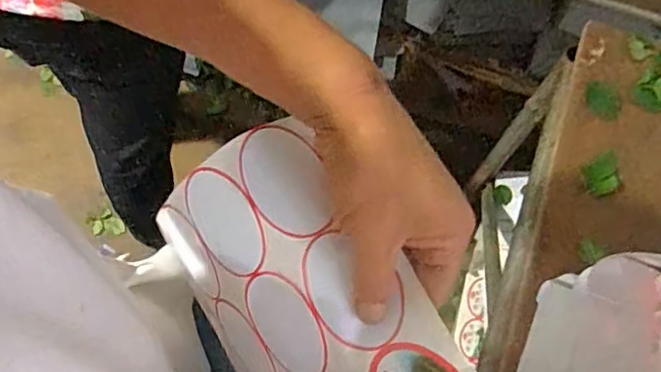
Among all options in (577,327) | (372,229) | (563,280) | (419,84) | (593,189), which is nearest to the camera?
(372,229)

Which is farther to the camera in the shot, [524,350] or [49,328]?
[524,350]

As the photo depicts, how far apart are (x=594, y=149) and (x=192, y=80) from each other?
0.530m

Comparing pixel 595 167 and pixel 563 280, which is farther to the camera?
pixel 595 167

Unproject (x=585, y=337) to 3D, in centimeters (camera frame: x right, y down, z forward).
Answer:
(22.9, 13.7, 55.5)

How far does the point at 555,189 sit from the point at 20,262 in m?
0.607

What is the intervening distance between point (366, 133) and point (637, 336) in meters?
0.333

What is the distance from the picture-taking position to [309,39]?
0.321m

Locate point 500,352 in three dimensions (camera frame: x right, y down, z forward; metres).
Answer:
(0.187, 0.185, 0.674)

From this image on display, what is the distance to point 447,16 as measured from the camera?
1272 millimetres

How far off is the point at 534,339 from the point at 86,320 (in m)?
0.492

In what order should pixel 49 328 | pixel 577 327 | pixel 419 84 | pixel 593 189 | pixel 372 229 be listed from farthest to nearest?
pixel 419 84
pixel 593 189
pixel 577 327
pixel 372 229
pixel 49 328

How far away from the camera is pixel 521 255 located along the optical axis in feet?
2.320

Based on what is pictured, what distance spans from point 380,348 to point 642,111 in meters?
0.564

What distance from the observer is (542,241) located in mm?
711

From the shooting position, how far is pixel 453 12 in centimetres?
126.5

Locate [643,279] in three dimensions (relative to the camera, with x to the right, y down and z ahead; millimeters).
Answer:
(254, 77, 506)

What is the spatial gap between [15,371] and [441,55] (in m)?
1.199

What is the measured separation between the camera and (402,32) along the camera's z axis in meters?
1.317

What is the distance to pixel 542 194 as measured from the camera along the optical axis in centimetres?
72.4

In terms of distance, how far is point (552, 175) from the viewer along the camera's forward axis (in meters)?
0.730

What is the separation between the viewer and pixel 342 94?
307 millimetres
